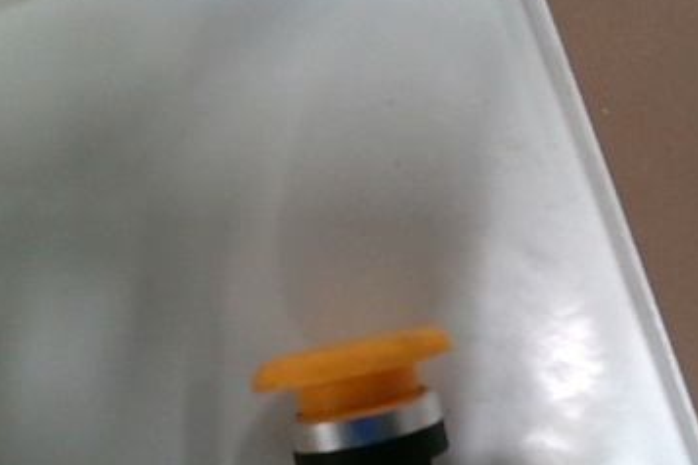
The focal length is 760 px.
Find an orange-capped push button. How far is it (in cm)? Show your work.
Position in the image: (343, 381)
Edges: (348, 342), (364, 414)
Apparent size = √((364 - 348)² + (414 - 342)²) = 74 px
True size ≈ 1.4 cm
Distance = focal length · true size / apparent size = 760 · 1.4 / 74 = 14.4 cm
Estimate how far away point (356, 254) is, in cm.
17.0
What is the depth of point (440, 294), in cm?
16.9
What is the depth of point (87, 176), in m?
0.171
